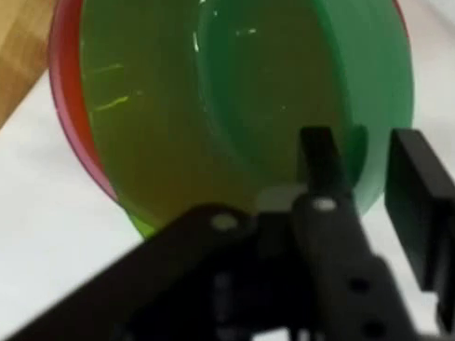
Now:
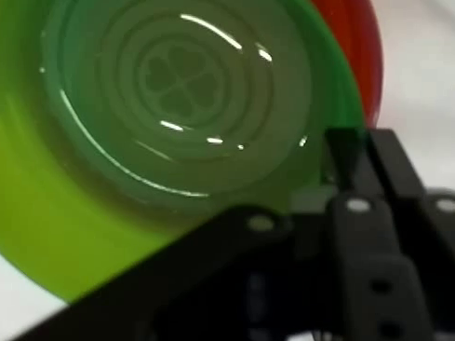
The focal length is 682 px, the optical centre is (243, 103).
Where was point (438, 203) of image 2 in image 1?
on the gripper
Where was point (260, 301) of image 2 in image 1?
on the gripper
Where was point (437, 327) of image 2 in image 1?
on the gripper
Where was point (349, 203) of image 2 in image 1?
on the gripper
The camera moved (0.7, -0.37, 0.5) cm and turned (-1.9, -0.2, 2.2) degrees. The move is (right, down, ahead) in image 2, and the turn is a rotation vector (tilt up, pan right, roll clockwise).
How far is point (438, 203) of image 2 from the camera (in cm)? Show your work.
Match in image 1: it moves with the camera, so can't triangulate
Estimated depth ~ 12.8 cm
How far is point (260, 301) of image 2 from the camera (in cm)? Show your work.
Match in image 1: it moves with the camera, so can't triangulate
Estimated depth ~ 11.8 cm
